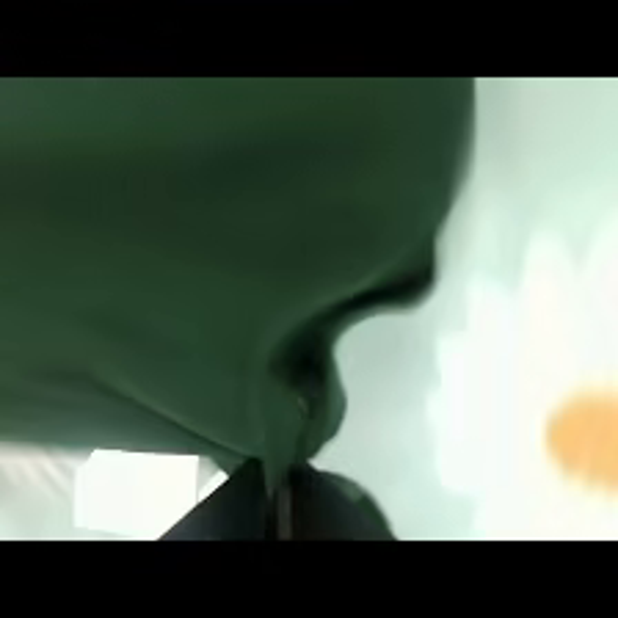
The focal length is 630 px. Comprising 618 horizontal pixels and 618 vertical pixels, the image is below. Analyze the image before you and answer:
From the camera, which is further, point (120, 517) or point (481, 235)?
point (120, 517)

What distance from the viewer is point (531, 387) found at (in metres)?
0.233

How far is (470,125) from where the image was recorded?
0.199 metres

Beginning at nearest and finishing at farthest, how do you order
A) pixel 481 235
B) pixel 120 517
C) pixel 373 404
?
pixel 481 235 < pixel 373 404 < pixel 120 517

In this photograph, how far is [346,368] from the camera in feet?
0.871

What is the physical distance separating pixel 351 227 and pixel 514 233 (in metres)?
0.057

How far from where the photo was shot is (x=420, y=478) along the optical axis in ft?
0.884

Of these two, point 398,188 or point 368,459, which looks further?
point 368,459

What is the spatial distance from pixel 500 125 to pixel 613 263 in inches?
2.24

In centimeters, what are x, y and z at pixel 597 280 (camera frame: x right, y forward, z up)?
(10.7, 20.6, 2.1)

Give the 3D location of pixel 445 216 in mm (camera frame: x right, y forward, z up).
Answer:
(61, 219, 45)

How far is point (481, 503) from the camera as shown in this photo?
26.2cm

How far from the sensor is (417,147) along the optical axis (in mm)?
212

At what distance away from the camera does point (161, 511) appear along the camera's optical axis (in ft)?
1.154

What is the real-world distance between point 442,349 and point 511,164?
7.3 cm

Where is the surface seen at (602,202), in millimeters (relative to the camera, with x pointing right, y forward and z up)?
(102, 193, 43)

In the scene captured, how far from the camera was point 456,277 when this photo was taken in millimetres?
227

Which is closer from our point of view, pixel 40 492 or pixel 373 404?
pixel 373 404

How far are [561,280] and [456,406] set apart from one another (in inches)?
2.54

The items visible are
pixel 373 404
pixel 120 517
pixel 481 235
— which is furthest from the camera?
pixel 120 517

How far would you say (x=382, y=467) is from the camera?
27.7 centimetres

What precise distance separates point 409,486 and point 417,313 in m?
0.081

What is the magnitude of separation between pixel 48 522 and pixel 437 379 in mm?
275
